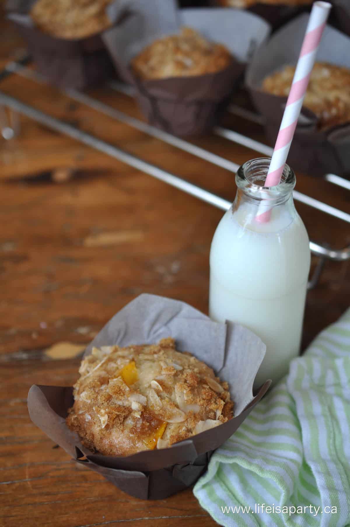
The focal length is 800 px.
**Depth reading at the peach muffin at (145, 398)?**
The peach muffin at (145, 398) sits about 36.5 centimeters away.

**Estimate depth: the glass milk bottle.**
I'd say 37.0 centimeters.

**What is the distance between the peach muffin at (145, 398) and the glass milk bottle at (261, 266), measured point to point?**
About 8.1 centimeters.

